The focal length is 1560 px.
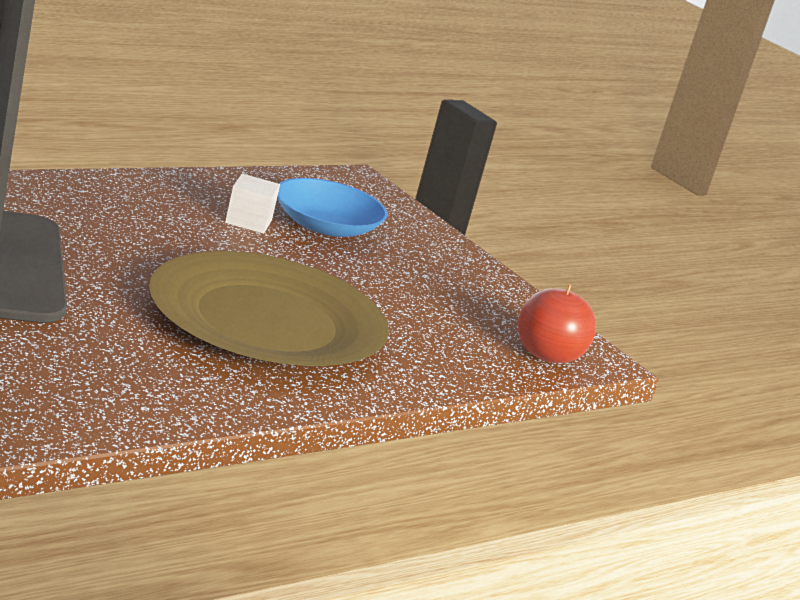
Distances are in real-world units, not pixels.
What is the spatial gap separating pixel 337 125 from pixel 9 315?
298.4 centimetres

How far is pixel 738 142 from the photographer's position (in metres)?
5.190

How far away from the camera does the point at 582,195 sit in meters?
4.300

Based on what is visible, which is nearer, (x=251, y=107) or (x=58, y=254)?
(x=58, y=254)

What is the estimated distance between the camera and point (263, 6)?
5.264 metres

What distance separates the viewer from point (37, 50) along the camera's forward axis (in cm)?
427.2

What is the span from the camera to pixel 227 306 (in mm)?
1514

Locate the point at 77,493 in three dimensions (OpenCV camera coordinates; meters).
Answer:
(-0.500, 0.300, 2.412)

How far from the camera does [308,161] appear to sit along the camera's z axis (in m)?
4.007

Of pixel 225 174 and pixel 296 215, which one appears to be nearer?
pixel 296 215

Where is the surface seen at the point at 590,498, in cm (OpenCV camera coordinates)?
(34.1, 35.6, 279.2)

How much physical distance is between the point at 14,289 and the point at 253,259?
0.888 feet

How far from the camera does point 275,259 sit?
161.1 centimetres

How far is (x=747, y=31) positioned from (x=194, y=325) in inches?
127.68

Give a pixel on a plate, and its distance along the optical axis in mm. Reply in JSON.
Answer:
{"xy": [269, 308], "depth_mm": 1533}

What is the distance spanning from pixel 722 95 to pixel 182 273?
3.180m

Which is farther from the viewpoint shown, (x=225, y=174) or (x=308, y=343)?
(x=225, y=174)

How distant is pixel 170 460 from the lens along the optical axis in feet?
4.182
